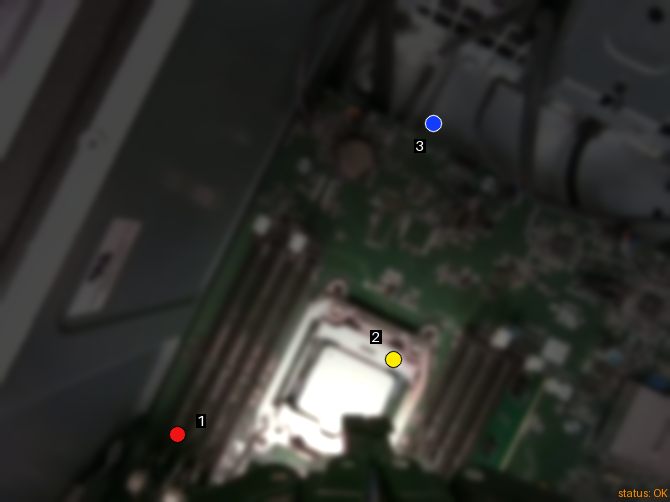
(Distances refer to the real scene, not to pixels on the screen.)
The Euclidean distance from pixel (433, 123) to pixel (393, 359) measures 13.7 centimeters.
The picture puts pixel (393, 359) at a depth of 21.8 centimeters.
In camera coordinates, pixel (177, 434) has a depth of 22.5 centimeters.
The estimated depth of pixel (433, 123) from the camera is 24.3 centimeters.
